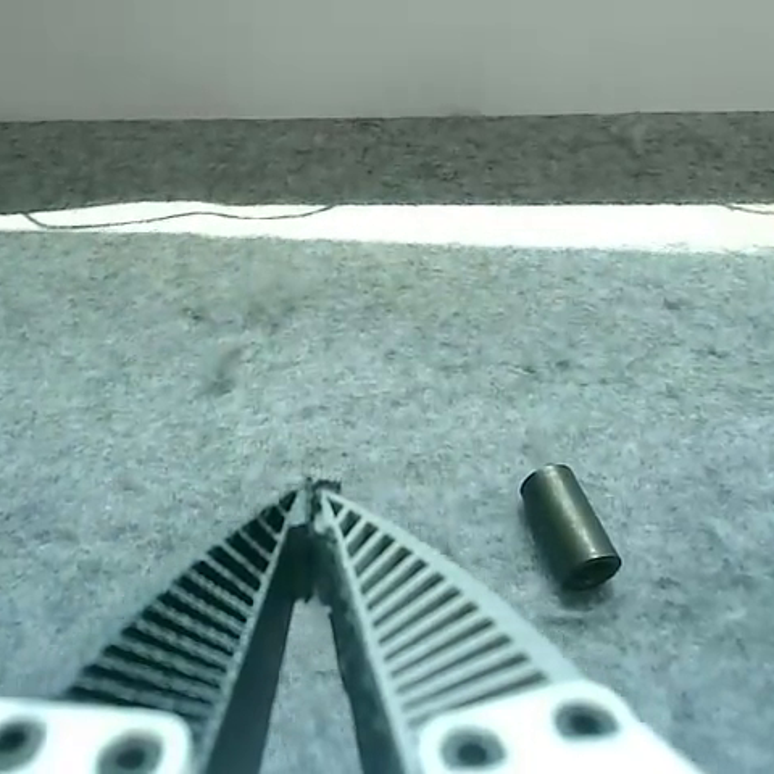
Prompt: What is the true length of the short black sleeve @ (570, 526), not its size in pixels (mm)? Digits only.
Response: 38

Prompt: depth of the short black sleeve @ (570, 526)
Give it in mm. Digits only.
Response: 215

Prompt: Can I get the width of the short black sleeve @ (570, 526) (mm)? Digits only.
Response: 20

